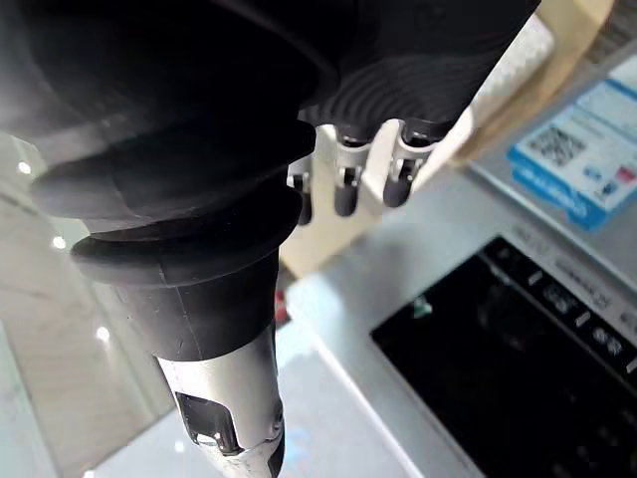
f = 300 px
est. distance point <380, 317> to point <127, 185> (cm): 13.5
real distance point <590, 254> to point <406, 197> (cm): 10.1
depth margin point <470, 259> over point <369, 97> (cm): 8.5
